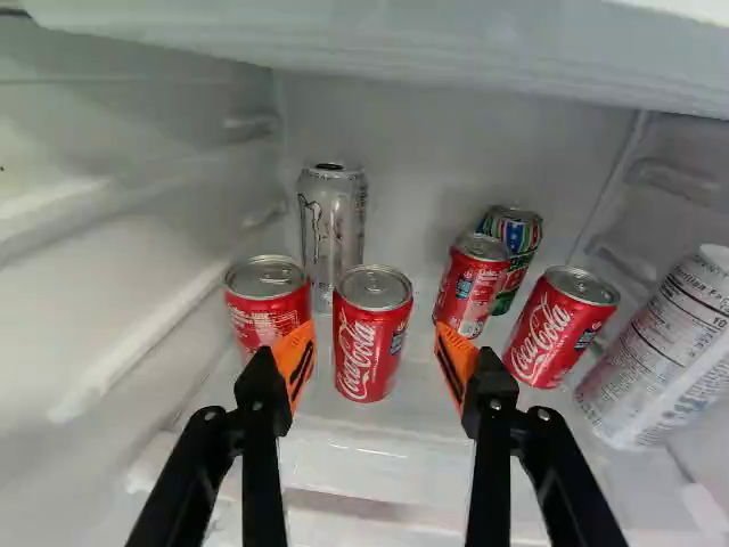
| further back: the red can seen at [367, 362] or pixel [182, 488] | The red can seen at [367, 362] |
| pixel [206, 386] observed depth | 22.6 cm |
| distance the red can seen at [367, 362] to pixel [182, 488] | 12.1 cm |
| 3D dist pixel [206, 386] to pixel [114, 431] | 7.4 cm |
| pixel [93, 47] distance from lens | 11.3 cm |
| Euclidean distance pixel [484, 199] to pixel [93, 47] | 32.1 cm |
